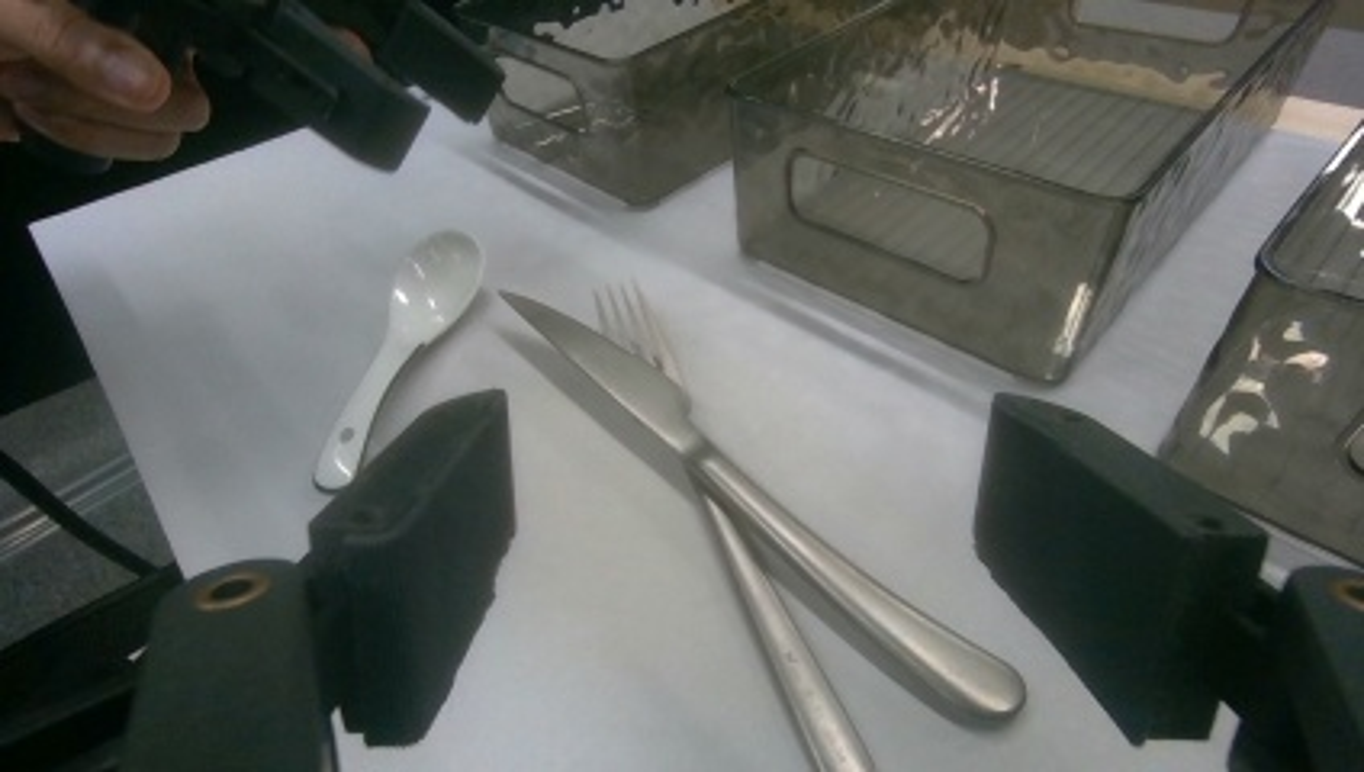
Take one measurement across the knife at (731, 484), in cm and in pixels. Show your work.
Physical span ≈ 22.8 cm
Edges: (503, 293), (1006, 716)
Span in pixels = √((1006 − 503)² + (716 − 293)²) = 657 px
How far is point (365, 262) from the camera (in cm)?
35.2
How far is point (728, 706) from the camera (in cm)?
18.3
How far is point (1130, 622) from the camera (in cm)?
7.1
